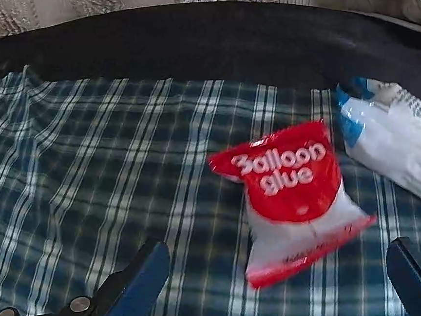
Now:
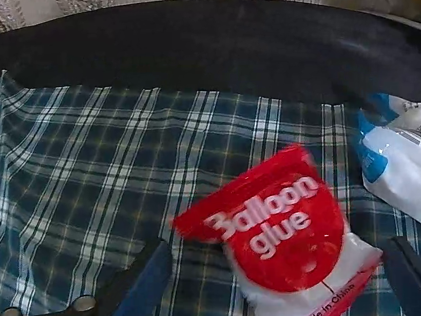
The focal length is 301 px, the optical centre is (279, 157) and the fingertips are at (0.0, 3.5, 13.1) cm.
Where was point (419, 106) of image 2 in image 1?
[391, 85]
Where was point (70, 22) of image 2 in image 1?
[85, 23]
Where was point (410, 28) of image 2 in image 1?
[390, 24]
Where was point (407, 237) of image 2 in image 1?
[386, 198]
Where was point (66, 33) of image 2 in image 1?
[81, 33]
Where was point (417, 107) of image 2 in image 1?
[389, 86]
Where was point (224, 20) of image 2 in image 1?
[226, 21]
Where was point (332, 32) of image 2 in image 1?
[321, 30]
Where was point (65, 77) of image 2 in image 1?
[85, 71]
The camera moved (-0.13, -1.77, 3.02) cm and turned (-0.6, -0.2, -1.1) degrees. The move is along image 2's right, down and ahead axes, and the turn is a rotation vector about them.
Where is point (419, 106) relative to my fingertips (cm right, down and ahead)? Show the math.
Match in image 1: (391, 85)
Lens distortion: too large to triangulate
Depth: about 13.8 cm
Right of the camera: about 7.1 cm
Down from the camera: about -2.6 cm
From the fingertips = (right, down, depth) - fingertips = (7.1, -2.6, 13.8) - (0.0, 3.5, 13.1) = (7.1, -6.1, 0.7) cm
Is that point where the fingertips would close? no
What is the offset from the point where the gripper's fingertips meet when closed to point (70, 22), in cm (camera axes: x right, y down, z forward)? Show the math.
Match in image 1: (85, 23)
Lens distortion: too large to triangulate
Depth: about 20.6 cm
Right of the camera: about -19.2 cm
Down from the camera: about -12.4 cm
From the fingertips = (right, down, depth) - fingertips = (-19.2, -12.4, 20.6) - (0.0, 3.5, 13.1) = (-19.2, -15.9, 7.5) cm
Is that point where the fingertips would close? no
